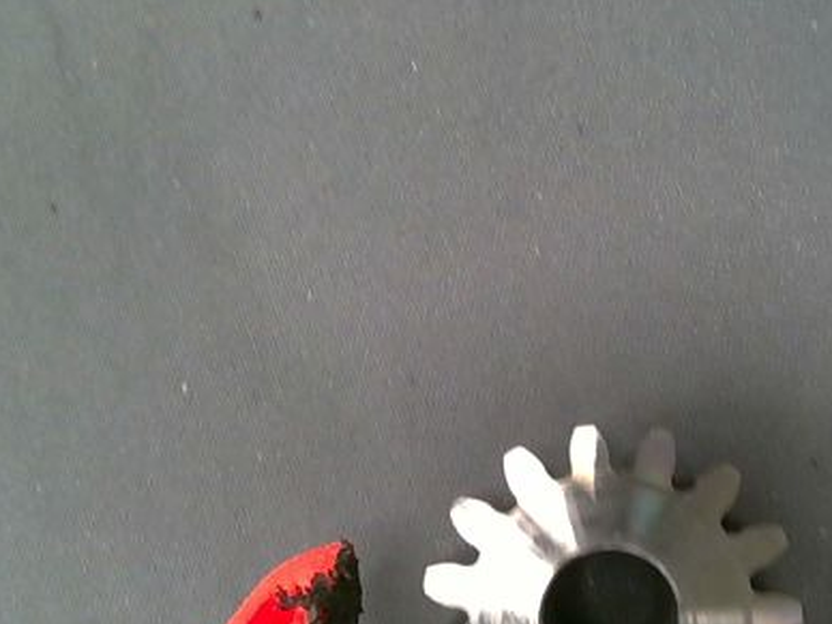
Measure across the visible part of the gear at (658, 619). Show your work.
Actual span ≈ 3.9 cm
Opposite edges: (468, 619), (800, 619)
Apparent span = 800 - 468 = 332 px
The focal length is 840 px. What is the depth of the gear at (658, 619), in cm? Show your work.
Depth = focal length × actual span / apparent span = 840 × 3.9 / 332 = 9.9 cm
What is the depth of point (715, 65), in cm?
12.3
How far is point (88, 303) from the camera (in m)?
0.12
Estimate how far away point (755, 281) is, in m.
0.12
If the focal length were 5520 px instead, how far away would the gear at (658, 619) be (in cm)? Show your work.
Depth = focal length × actual span / apparent span = 5520 × 3.9 / 332 = 64.8 cm
